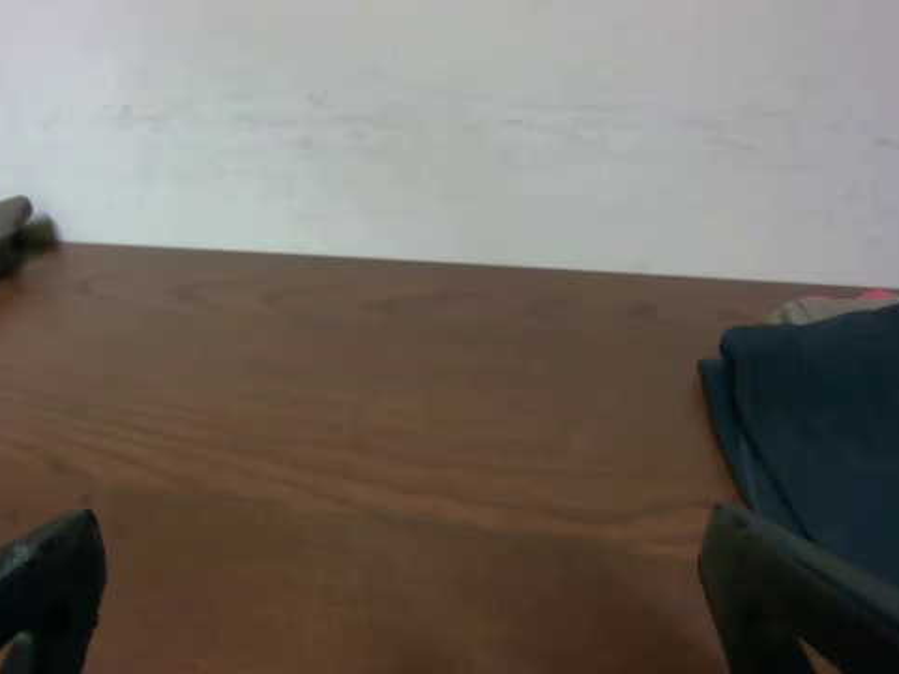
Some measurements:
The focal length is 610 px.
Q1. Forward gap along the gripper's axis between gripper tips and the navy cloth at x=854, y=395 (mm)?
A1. around 240 millimetres

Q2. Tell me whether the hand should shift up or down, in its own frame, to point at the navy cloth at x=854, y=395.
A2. down

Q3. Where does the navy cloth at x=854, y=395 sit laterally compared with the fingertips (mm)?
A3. 269 millimetres right

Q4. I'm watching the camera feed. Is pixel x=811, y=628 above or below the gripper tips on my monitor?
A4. below

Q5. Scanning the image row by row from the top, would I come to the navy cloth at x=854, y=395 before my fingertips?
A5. yes

